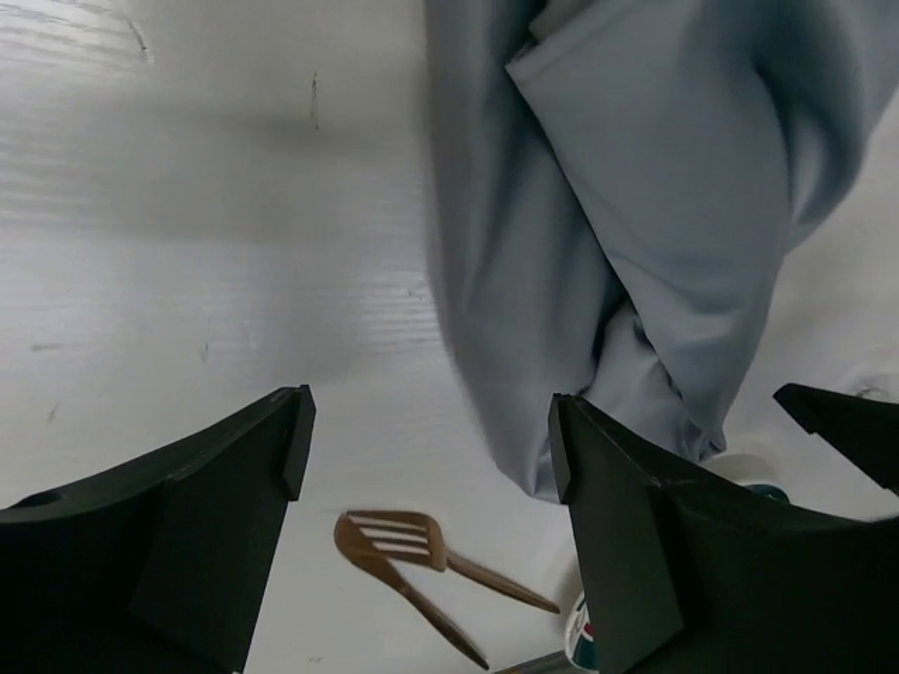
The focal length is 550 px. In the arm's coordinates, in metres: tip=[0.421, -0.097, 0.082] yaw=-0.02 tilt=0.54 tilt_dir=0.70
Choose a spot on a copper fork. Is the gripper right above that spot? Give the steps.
Copper fork: at (401, 534)
Going straight down, the gripper lands at: (359, 301)
Error right in the image ≈ 0.013 m
Error up in the image ≈ -0.138 m
Image right, in the arm's axes = (cos(yaw), sin(yaw)) = (cos(-0.02), sin(-0.02)) = (1.000, -0.020)
Image up, in the arm's axes = (-sin(yaw), cos(yaw)) = (0.020, 1.000)
Move = error right × image right + error up × image up = 0.013 × (1.000, -0.020) + (-0.138) × (0.020, 1.000) = (0.010, -0.138) m
Target = tip + move = (0.421, -0.097) + (0.010, -0.138) = (0.431, -0.235) m
Distance to move = √(0.010² + (-0.138)²) = 0.138 m
Lined up (within 0.02 m)? 0.138 ≥ 0.02, so no
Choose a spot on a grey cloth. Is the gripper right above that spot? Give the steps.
Grey cloth: at (632, 176)
Going straight down, the gripper lands at: (359, 301)
Error right in the image ≈ 0.087 m
Error up in the image ≈ 0.046 m
Image right, in the arm's axes = (cos(yaw), sin(yaw)) = (cos(-0.02), sin(-0.02)) = (1.000, -0.020)
Image up, in the arm's axes = (-sin(yaw), cos(yaw)) = (0.020, 1.000)
Move = error right × image right + error up × image up = 0.087 × (1.000, -0.020) + 0.046 × (0.020, 1.000) = (0.088, 0.044) m
Target = tip + move = (0.421, -0.097) + (0.088, 0.044) = (0.509, -0.053) m
Distance to move = √(0.088² + 0.044²) = 0.098 m
Lined up (within 0.02 m)? 0.098 ≥ 0.02, so no
